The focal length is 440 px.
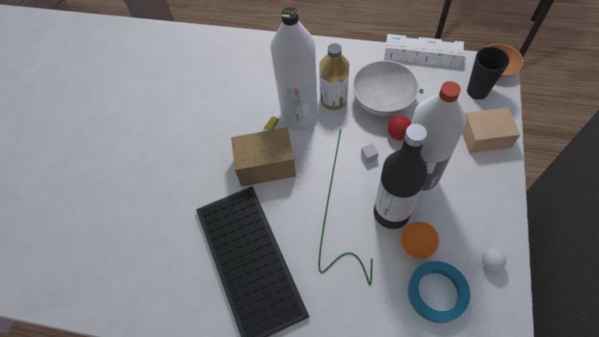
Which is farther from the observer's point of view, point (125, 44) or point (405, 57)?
point (125, 44)

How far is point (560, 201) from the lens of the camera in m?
1.396

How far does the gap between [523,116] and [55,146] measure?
183.6 cm

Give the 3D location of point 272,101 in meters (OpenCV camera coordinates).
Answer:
(-0.067, -0.165, 1.089)

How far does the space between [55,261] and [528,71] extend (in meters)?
2.081

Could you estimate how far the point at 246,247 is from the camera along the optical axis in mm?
893

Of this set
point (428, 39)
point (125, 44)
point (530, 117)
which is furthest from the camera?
point (530, 117)

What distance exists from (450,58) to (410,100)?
0.556ft

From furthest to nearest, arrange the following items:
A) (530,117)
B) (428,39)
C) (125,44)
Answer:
(530,117) > (125,44) > (428,39)

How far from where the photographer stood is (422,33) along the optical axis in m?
2.254

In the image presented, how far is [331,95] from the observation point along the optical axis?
1.020m

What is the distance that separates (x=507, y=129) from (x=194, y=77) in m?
0.758

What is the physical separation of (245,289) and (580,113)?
1816 mm

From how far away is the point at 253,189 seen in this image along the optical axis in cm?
95.8

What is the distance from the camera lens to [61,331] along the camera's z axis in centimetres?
163.3

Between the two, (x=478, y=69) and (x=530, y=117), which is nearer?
(x=478, y=69)

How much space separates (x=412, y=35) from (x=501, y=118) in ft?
4.628

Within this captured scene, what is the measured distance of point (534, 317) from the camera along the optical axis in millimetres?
1466

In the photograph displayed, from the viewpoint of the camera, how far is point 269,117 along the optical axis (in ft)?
3.499

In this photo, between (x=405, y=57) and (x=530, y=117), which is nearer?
(x=405, y=57)

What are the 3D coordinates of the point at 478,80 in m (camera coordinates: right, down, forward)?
(0.404, -0.198, 0.999)

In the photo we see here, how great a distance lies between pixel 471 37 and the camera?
2221 millimetres

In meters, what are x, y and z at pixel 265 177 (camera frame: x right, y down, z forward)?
(-0.073, 0.020, 0.962)
